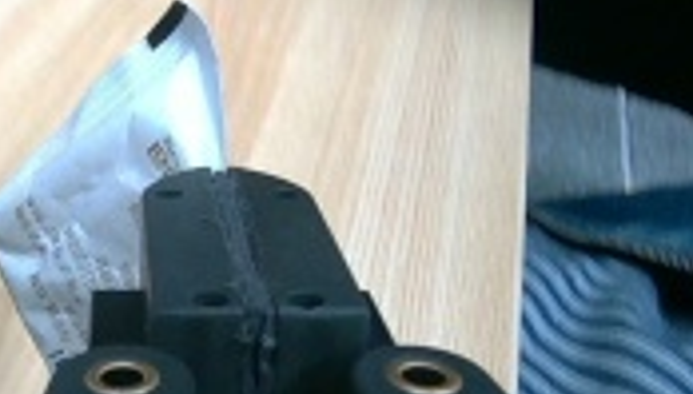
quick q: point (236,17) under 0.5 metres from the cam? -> Yep
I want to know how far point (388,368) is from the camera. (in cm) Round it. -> 8
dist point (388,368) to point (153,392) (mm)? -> 22
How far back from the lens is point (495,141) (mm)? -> 291
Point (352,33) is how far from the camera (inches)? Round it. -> 12
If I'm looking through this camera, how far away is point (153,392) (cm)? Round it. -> 7
